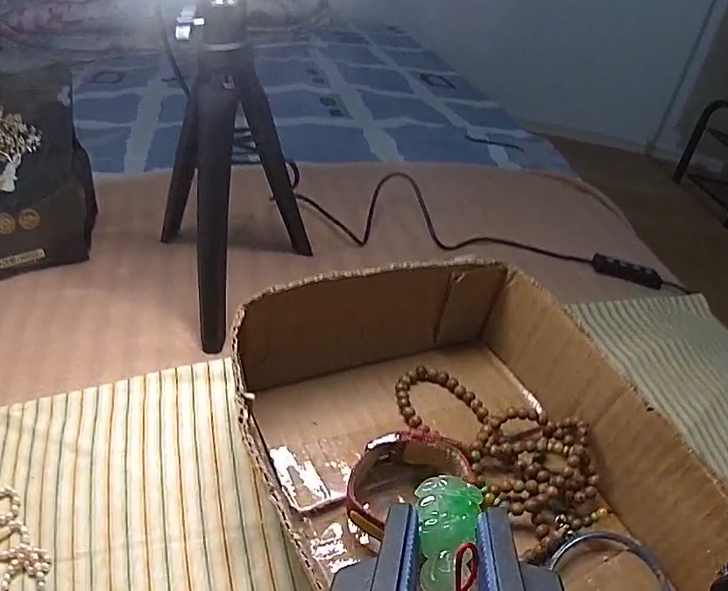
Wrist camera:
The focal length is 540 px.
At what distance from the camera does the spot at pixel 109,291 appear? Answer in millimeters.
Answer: Approximately 349mm.
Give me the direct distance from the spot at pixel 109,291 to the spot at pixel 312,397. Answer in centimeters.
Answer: Approximately 17.6cm.
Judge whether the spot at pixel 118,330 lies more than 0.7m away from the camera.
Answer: Nope.
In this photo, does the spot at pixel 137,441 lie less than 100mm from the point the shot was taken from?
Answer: Nope.
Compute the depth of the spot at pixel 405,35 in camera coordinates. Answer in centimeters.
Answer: Approximately 129.9cm.
